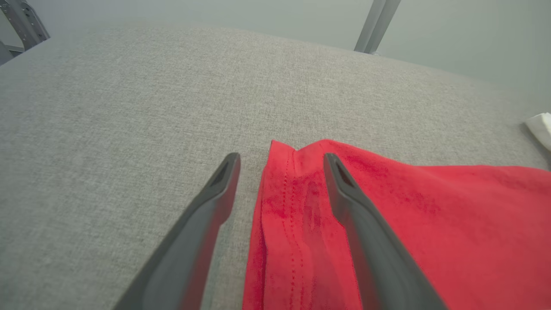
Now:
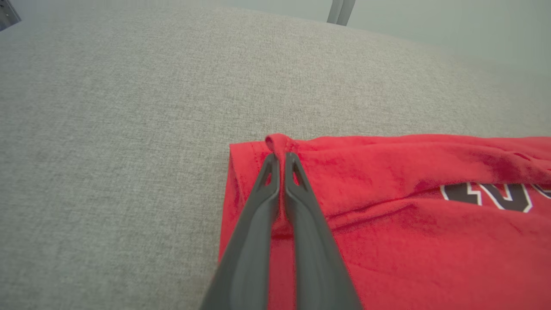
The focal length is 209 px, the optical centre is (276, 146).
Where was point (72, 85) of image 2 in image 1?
[59, 165]
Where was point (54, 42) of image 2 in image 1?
[50, 91]
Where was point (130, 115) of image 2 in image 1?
[124, 222]
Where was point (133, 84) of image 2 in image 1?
[133, 167]
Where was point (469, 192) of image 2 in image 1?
out of view
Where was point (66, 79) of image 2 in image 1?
[54, 154]
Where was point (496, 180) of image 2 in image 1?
out of view
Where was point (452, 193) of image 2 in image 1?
out of view
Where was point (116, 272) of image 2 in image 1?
out of view
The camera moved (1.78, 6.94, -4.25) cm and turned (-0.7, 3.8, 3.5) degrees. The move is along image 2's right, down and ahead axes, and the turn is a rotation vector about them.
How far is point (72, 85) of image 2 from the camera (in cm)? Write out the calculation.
Match in image 1: (59, 165)
Lens distortion: too large to triangulate
Depth by eye ≈ 16.2 cm
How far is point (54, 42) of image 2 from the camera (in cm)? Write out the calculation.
Match in image 1: (50, 91)
Lens distortion: too large to triangulate
Depth by eye ≈ 20.0 cm
